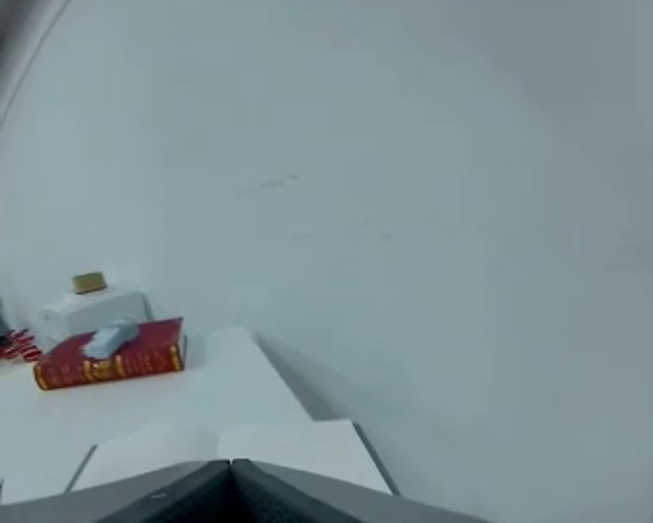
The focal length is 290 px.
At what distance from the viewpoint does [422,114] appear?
1.596ft

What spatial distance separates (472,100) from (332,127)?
238mm

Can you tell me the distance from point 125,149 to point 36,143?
3.230 ft

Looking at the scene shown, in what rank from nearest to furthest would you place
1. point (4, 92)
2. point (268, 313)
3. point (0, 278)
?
point (268, 313)
point (4, 92)
point (0, 278)

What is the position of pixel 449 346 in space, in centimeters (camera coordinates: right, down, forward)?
(22.3, 14.2, 51.9)

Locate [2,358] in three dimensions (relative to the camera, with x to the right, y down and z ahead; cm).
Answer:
(-198.8, 54.2, 105.4)

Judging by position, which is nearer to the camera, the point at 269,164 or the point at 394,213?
the point at 394,213

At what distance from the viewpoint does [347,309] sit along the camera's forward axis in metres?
0.58

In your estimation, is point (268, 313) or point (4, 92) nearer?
point (268, 313)

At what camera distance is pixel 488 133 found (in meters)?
0.46

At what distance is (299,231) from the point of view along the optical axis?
1.971 feet

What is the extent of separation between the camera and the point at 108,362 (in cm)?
36.8

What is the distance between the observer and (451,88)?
18.25 inches

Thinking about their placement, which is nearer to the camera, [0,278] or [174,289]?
[174,289]

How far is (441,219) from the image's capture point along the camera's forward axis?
0.50 metres

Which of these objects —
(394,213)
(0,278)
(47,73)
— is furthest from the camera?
(0,278)

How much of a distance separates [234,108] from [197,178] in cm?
19.2

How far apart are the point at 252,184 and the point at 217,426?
1.622 feet

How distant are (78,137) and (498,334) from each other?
56.71 inches

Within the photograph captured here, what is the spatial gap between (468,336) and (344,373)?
25.5 centimetres

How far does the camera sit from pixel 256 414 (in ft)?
1.06

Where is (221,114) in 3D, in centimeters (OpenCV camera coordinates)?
(-22.0, -34.5, 62.6)

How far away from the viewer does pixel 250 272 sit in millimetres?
663
